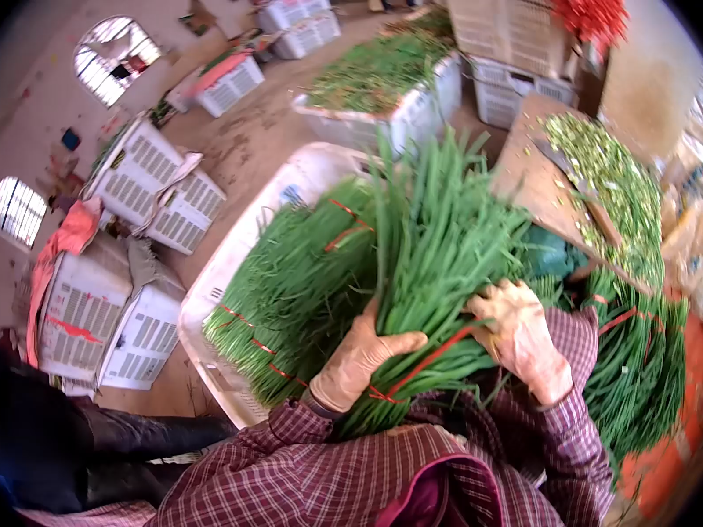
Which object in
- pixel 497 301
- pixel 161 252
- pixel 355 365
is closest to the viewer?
pixel 497 301

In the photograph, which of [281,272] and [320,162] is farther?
[320,162]

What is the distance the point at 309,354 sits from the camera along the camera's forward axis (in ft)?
1.850

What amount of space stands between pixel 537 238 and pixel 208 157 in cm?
209.5

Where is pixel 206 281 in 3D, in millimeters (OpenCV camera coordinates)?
(-403, 49, 677)

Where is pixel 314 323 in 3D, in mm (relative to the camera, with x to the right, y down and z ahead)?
(-80, 129, 565)

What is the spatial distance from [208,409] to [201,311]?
0.511m

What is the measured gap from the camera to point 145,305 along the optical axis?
2.701 ft

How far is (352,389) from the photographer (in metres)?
0.297

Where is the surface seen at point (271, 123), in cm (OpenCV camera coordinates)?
(-54.8, -96.6, 162.4)

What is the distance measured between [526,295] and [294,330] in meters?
0.451

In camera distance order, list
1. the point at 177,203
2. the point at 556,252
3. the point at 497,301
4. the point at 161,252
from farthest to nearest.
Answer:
1. the point at 161,252
2. the point at 177,203
3. the point at 556,252
4. the point at 497,301

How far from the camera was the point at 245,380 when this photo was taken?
1.965 feet

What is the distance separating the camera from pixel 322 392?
0.981 ft

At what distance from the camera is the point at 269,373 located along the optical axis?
1.947 feet

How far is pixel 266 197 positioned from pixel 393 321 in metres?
0.573

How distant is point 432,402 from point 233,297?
57.0cm

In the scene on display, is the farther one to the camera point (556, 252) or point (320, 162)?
point (320, 162)

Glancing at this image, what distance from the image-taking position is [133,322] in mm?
795

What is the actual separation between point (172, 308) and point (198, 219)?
48.3 cm

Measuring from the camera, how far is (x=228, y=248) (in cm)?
69.0

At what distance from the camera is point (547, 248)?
479 millimetres
